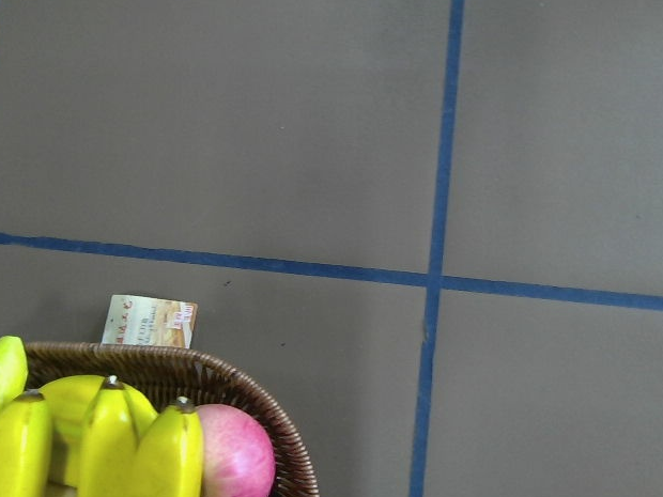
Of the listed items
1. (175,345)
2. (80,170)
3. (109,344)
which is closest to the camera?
(109,344)

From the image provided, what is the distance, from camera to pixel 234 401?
35.4 cm

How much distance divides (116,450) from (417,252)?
0.787 feet

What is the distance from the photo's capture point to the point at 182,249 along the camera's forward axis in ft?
1.303

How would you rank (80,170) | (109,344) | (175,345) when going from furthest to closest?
(80,170), (175,345), (109,344)

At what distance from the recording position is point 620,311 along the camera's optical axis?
356mm

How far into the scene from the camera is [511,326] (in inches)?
14.35

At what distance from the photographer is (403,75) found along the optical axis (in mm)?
385

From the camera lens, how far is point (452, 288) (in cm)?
37.1

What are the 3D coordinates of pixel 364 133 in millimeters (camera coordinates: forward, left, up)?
(386, -25, 90)

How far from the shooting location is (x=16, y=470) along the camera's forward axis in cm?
28.7

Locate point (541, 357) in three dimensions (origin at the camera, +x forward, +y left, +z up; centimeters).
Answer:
(36.1, -15.3, -7.9)

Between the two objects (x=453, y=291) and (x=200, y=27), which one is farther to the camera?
(x=200, y=27)

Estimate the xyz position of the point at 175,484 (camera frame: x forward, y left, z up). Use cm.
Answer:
(26.9, 8.5, -12.9)

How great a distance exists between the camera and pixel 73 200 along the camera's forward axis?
0.411 metres

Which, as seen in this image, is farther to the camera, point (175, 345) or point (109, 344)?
point (175, 345)

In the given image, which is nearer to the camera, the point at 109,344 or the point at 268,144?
the point at 109,344

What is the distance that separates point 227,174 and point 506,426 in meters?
0.286

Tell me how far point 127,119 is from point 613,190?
384mm

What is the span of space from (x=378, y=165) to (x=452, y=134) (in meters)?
0.061

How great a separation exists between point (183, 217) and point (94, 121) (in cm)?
11.5

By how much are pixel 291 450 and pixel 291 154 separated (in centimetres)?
21.9

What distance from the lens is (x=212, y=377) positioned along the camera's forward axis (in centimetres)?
35.7
